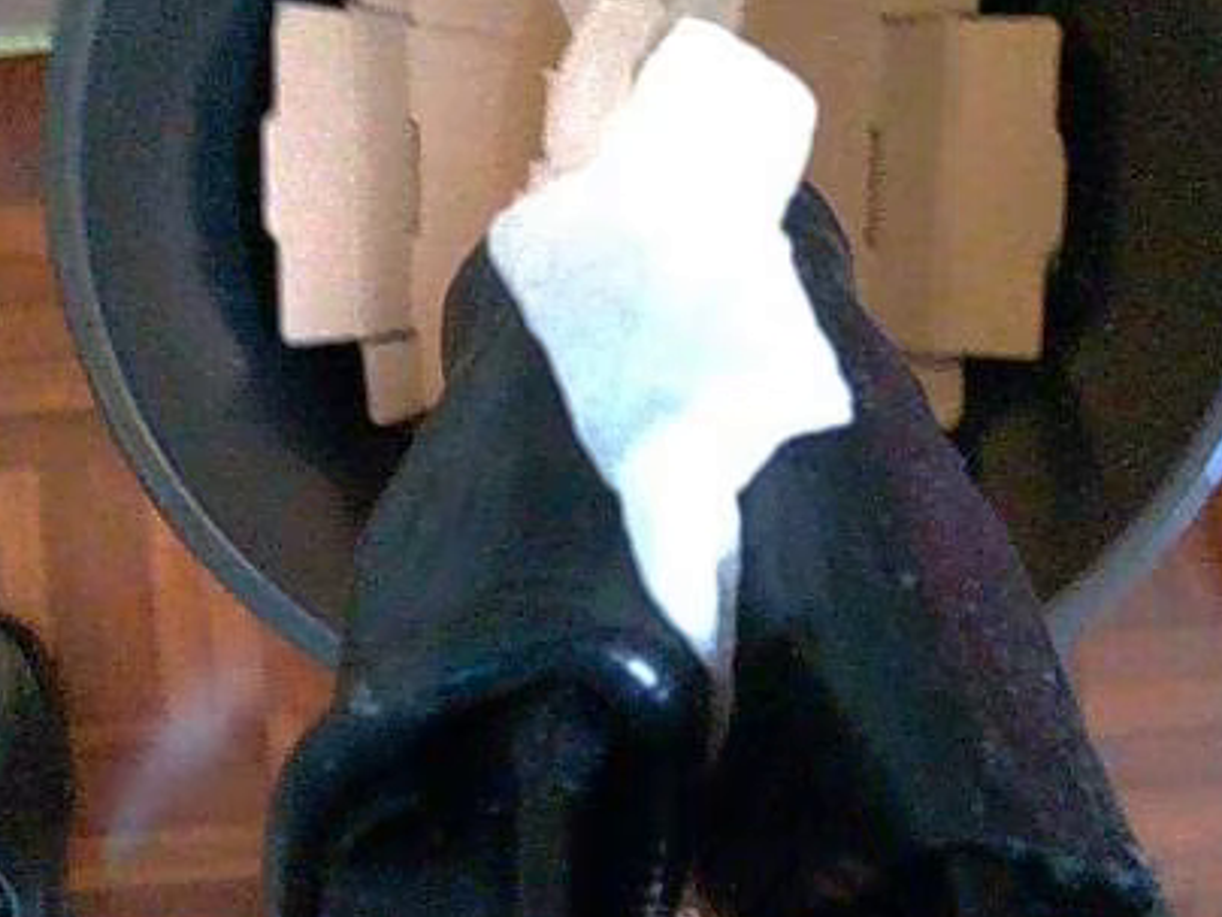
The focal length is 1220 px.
Width of the flattened cardboard please.
6 cm
In three-dimensional space, how far apart are the flattened cardboard and the black bin?
24 cm
What size is the flattened cardboard along its longest edge?
10 cm
